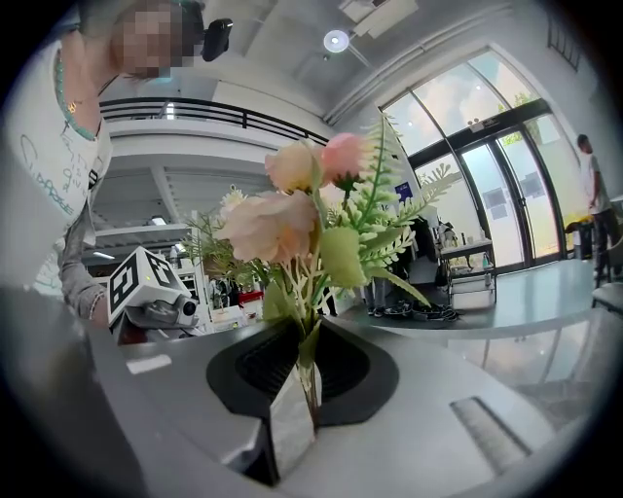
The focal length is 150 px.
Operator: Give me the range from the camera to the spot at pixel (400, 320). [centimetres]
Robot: 159 cm
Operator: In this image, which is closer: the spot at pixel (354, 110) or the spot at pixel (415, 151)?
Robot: the spot at pixel (415, 151)
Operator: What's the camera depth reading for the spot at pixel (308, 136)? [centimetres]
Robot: 273 cm
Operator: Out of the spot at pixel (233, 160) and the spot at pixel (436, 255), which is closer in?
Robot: the spot at pixel (233, 160)
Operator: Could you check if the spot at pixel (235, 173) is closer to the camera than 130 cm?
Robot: no
